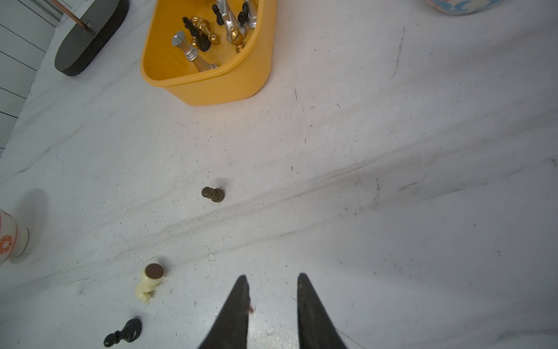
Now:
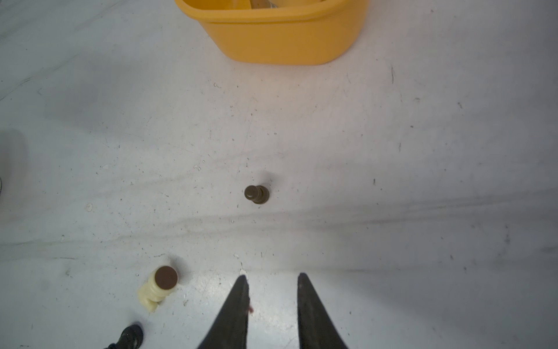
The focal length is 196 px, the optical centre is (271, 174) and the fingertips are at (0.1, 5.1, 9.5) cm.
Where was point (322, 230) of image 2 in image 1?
[262, 211]
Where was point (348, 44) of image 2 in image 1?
[263, 80]
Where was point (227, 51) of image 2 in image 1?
[187, 101]
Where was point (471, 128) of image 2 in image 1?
[347, 119]
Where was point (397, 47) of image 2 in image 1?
[296, 76]
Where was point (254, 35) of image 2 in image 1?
[199, 88]
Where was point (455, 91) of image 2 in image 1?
[335, 97]
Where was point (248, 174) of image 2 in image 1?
[209, 183]
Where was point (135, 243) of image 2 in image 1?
[132, 254]
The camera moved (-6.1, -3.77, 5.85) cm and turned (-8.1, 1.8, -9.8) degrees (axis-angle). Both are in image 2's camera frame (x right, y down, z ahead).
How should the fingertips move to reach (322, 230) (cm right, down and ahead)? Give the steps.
Same point in image 1: (262, 211)
Lens distortion: small
Corrected for the turn = (262, 211) rotated by (8.1, -1.8, 9.8) degrees = (252, 180)
Shift in x = 252 − 322 = -70 px
Pixels from centre = 252 − 271 = -19 px
Depth = (focal length × move right − pixels from centre × move ahead) ÷ shift = (196 × (-6.1) − (-19) × 5.85) ÷ (-70) = (-1195.6 − (-111.15)) ÷ (-70) = -1084.45 ÷ (-70) = 15.5 cm
Right of the camera ≈ 4.1 cm
Down from the camera ≈ 4.2 cm
Offset = (right, down, depth) − fingertips = (4.1, 4.2, 15.5) − (0.1, 5.1, 9.5) = (4.0, -0.9, 6.0) cm
Would closing now pinch that exact spot? no
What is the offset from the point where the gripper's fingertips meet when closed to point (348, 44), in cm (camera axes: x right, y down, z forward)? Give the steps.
Same point in image 1: (263, 80)
Lens distortion: small
Corrected for the turn = (263, 80) rotated by (8.1, -1.8, 9.8) degrees = (276, 43)
Shift in x = 276 − 348 = -72 px
Pixels from centre = 276 − 271 = 5 px
Depth = (focal length × move right − pixels from centre × move ahead) ÷ shift = (196 × (-6.1) − 5 × 5.85) ÷ (-72) = (-1195.6 − 29.25) ÷ (-72) = -1224.85 ÷ (-72) = 17.0 cm
Right of the camera ≈ 6.8 cm
Down from the camera ≈ -10.5 cm
Offset = (right, down, depth) − fingertips = (6.8, -10.5, 17.0) − (0.1, 5.1, 9.5) = (6.7, -15.6, 7.5) cm
Would closing now pinch that exact spot? no
